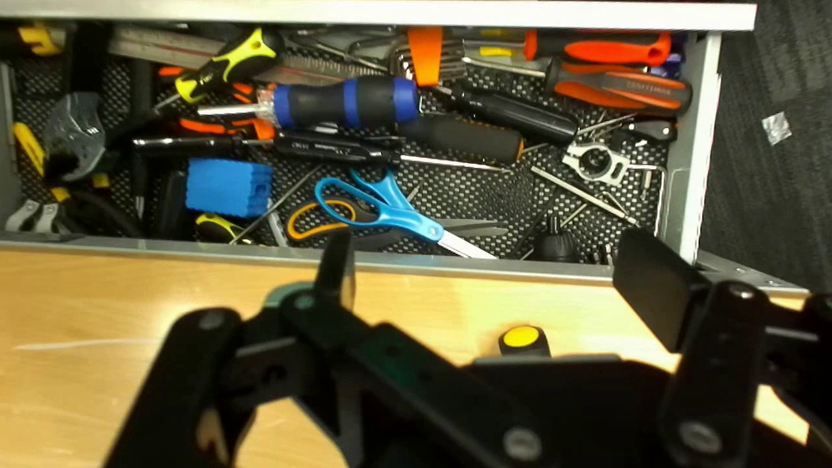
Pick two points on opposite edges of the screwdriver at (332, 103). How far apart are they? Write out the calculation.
Real size ≈ 18.8 cm
Opposite edges: (197, 111), (418, 98)
Size in pixels = √((418 − 197)² + (111 − 98)²) = 221 px
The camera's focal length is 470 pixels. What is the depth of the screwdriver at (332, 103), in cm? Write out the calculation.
Depth = focal length × real size / size in pixels = 470 × 18.8 / 221 = 40.0 cm
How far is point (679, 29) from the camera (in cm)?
34.1
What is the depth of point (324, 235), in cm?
43.2
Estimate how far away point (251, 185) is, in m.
0.399
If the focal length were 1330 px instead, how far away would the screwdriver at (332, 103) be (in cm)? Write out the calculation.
Depth = focal length × real size / size in pixels = 1330 × 18.8 / 221 = 113.1 cm
